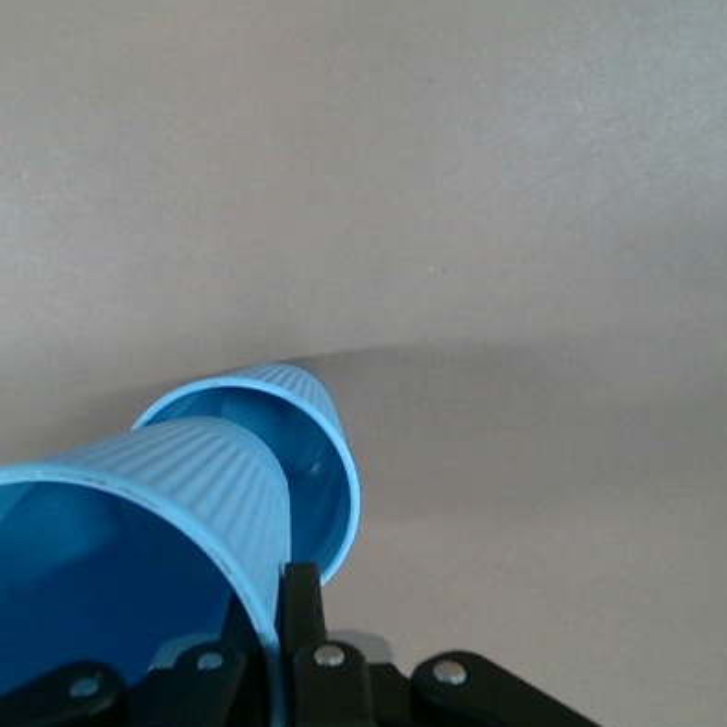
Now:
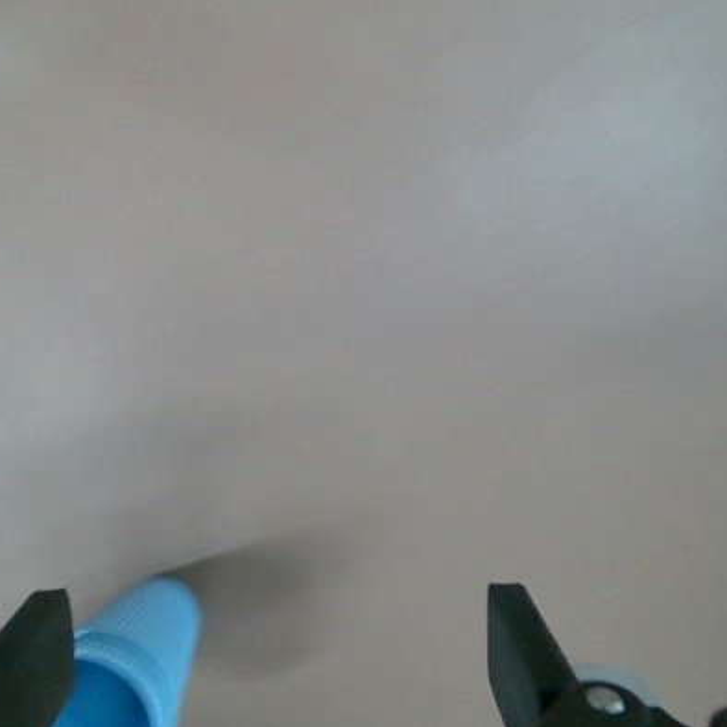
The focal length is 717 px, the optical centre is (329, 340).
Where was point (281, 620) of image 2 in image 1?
[448, 451]
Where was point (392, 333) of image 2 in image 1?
[706, 65]
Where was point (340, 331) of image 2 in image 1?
[631, 49]
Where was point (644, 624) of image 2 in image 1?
out of view
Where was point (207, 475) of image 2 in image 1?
[390, 228]
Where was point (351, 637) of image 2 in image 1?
[539, 489]
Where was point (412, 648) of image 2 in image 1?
[619, 518]
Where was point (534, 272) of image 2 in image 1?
out of view
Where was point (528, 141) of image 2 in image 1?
out of view
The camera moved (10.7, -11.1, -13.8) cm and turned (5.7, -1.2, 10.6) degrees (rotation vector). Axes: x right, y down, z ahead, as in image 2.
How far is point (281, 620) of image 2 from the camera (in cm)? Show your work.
Match in image 1: (448, 451)
Lens distortion: small
Corrected for the turn = (448, 451) rotated by (-5.7, 1.2, -10.6) degrees = (491, 500)
Shift in x = 491 - 281 = 210 px
Pixels from centre = 491 - 329 = 162 px
Depth = (focal length * move right - pixels from centre * move ahead) / shift = (717 * 10.7 - 162 * (-13.8)) / 210 = (7671.9 - (-2235.6)) / 210 = 9907.5 / 210 = 47.2 cm
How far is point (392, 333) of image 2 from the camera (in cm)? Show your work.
Match in image 1: (706, 65)
Lens distortion: small
Corrected for the turn = (706, 65) rotated by (-5.7, 1.2, -10.6) degrees = (662, 78)
Shift in x = 662 - 392 = 270 px
Pixels from centre = 662 - 329 = 333 px
Depth = (focal length * move right - pixels from centre * move ahead) / shift = (717 * 10.7 - 333 * (-13.8)) / 270 = (7671.9 - (-4595.4)) / 270 = 12267.3 / 270 = 45.4 cm
